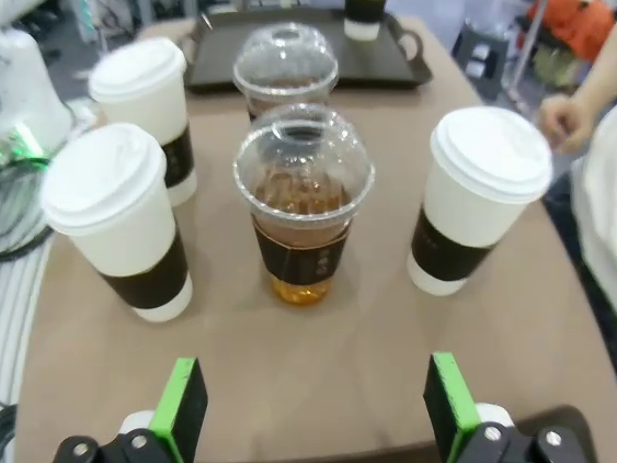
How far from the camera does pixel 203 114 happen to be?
0.521 m

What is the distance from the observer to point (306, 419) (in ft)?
0.947

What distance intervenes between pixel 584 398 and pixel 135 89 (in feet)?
1.596

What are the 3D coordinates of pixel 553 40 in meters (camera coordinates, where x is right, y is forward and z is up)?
(1.557, 1.997, 1.261)

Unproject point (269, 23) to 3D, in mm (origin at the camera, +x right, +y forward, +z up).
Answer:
(-79, 701, 406)

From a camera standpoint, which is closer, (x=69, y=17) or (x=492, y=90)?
(x=492, y=90)

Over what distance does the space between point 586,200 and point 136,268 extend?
1.689 ft

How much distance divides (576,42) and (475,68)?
0.757 meters

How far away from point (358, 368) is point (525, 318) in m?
0.177

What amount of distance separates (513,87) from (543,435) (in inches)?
103.13

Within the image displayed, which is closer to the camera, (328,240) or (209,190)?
(328,240)

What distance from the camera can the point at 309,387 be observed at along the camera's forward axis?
305 mm

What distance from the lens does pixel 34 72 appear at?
1.866 ft

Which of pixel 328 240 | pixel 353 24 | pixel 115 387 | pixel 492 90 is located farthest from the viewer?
pixel 492 90

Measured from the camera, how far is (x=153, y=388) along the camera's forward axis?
298 mm

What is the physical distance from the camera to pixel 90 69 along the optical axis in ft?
7.442

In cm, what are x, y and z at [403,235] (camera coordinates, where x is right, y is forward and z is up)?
(9.9, 40.3, -0.3)

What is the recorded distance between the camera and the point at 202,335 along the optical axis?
1.087 ft

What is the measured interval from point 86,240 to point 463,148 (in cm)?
24.4

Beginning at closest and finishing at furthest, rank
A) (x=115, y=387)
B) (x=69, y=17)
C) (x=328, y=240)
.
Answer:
(x=328, y=240) → (x=115, y=387) → (x=69, y=17)

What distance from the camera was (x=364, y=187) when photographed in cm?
23.6

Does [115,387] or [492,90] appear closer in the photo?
[115,387]

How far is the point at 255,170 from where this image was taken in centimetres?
23.1
